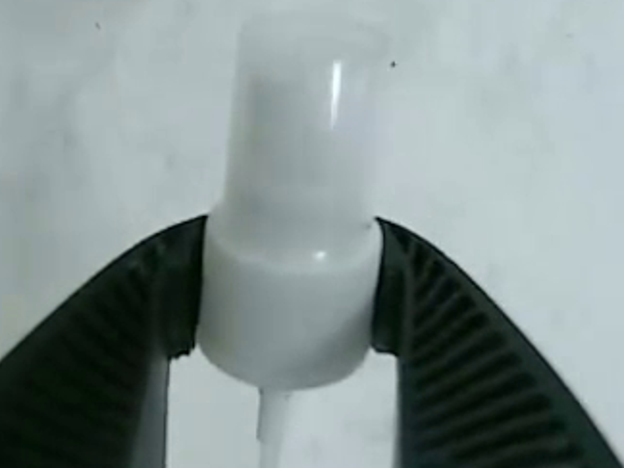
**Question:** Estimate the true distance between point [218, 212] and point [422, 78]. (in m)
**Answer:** Straight line: 0.092m.

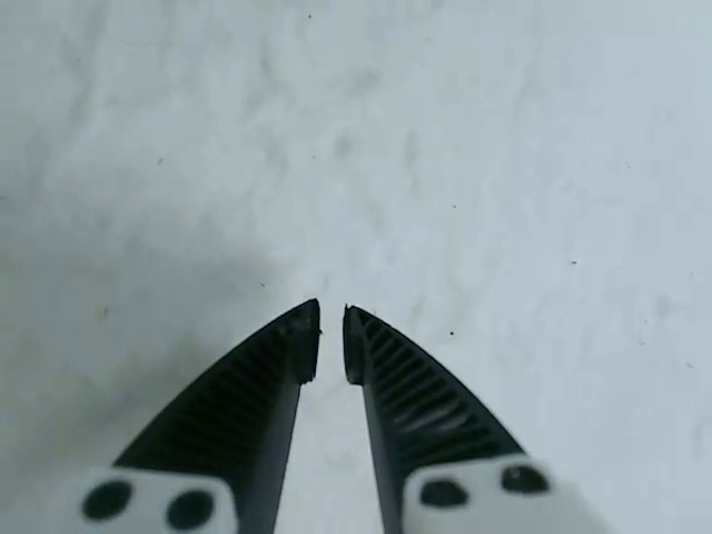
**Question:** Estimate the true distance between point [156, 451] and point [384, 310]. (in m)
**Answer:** Straight line: 0.091m.

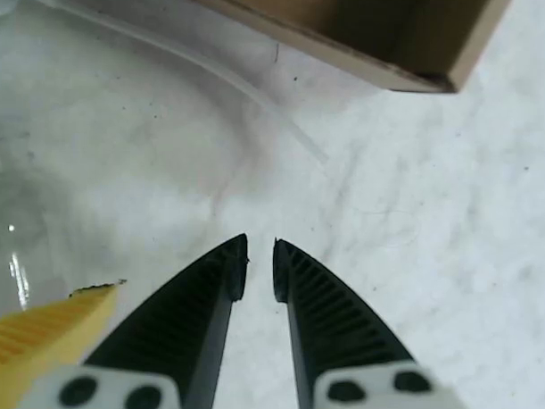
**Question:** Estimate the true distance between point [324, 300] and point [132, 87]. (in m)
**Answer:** Straight line: 0.098m.

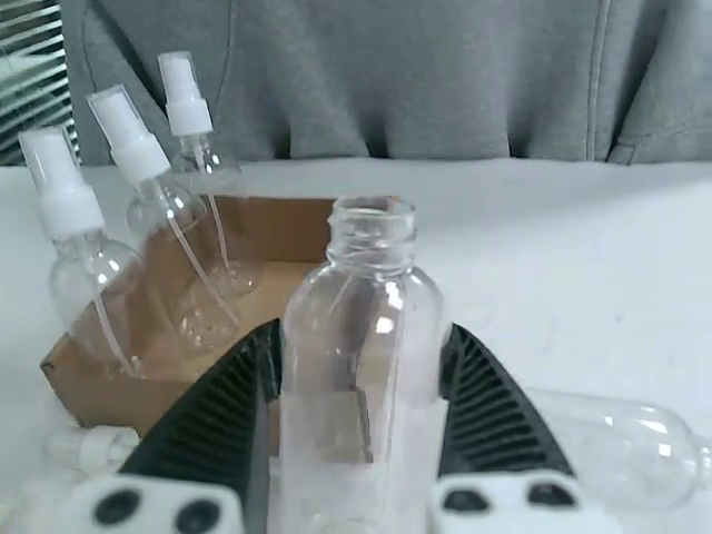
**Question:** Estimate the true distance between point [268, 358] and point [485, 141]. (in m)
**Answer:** Straight line: 0.401m.

